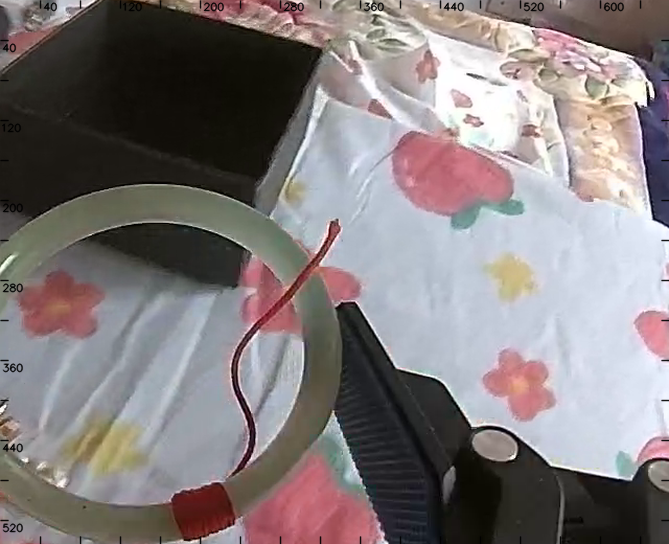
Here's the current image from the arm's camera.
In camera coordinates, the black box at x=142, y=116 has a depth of 13.4 in.
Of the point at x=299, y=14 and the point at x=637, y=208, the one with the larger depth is the point at x=299, y=14.
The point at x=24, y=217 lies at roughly 10.3 in from the camera.
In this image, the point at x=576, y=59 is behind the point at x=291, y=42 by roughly 35.4 in.
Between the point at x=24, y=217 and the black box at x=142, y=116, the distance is 4.2 in.
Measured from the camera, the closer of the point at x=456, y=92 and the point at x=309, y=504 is the point at x=309, y=504.
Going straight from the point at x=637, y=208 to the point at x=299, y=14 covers 27.3 in.
